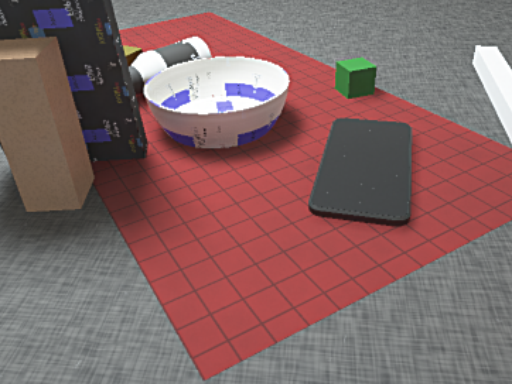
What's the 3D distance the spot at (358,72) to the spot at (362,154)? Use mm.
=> 129 mm
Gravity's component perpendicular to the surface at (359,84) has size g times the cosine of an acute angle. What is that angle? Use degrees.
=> 90°
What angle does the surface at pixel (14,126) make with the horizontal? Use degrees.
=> 90°
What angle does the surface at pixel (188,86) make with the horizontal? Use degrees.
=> 68°
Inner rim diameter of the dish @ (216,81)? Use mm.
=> 129 mm
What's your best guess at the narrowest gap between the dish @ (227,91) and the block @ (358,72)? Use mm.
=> 68 mm
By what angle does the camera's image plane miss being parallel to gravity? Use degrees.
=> 35°
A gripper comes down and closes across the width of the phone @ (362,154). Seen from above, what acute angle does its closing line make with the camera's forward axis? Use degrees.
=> 75°
